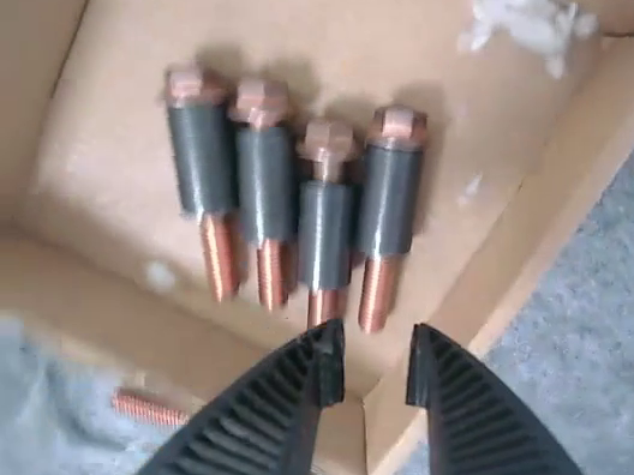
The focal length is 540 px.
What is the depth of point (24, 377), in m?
0.20
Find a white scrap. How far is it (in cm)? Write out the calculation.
Location: (522, 13)
Opposite edges: (472, 5), (578, 39)
Apparent size = sqrt((578 - 472)^2 + (39 - 5)^2) = 111 px
Physical size ≈ 3.2 cm
Distance = focal length * physical size / apparent size = 540 * 3.2 / 111 = 15.6 cm
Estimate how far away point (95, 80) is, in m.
0.17
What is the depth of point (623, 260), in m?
0.19
